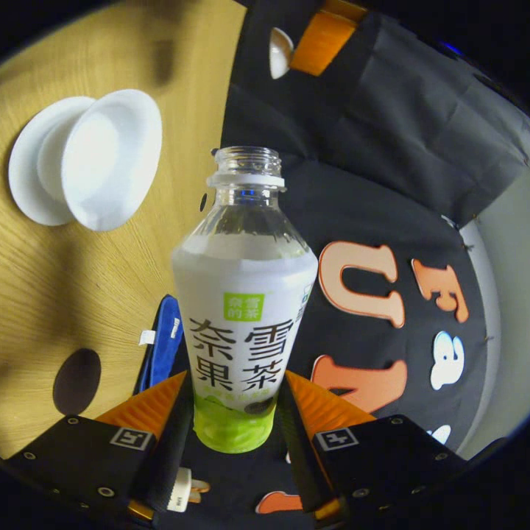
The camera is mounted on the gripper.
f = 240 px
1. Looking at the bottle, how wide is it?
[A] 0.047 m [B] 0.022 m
A
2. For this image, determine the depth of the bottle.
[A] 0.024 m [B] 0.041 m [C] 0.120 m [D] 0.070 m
D
